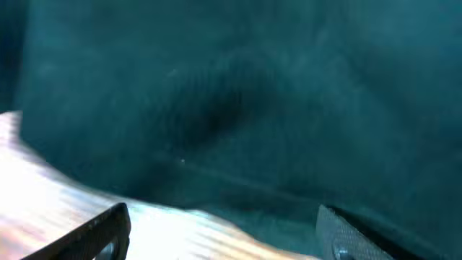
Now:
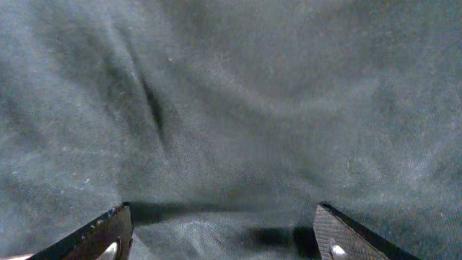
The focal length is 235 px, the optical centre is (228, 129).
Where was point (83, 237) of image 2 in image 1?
on the gripper
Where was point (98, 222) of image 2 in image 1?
on the gripper
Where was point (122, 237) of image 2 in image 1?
on the gripper
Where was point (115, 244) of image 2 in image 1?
on the gripper
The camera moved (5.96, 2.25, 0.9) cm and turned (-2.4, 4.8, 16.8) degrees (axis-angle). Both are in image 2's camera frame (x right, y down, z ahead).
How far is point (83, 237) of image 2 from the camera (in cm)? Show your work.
Same point in image 1: it moves with the camera, so can't triangulate
Depth by eye ≈ 6.3 cm
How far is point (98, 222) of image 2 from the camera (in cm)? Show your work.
Same point in image 1: it moves with the camera, so can't triangulate
Depth by eye ≈ 7.2 cm
